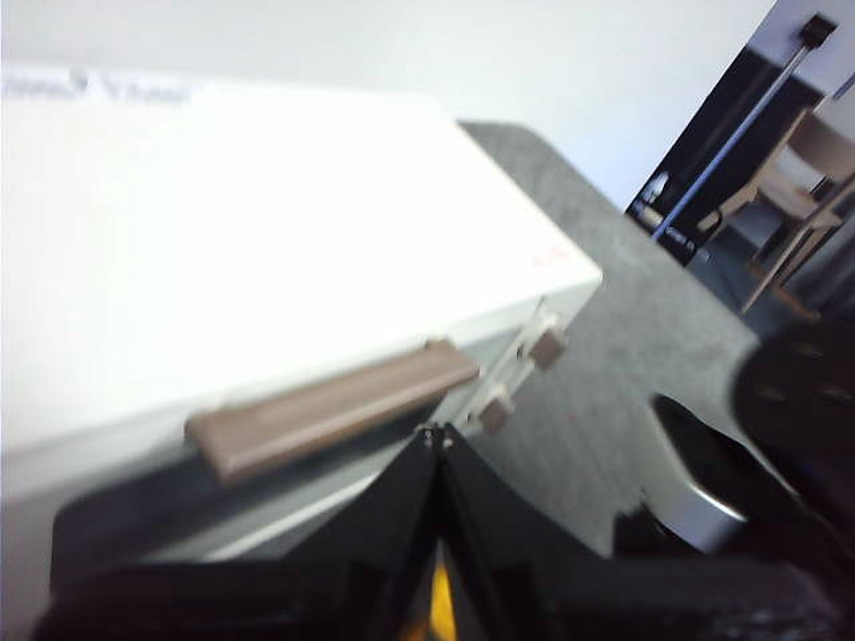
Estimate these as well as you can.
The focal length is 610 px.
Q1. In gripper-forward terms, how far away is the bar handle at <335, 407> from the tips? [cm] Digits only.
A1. 11.6

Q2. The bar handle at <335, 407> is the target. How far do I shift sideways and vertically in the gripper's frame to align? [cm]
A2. left: 4.3 and down: 5.0

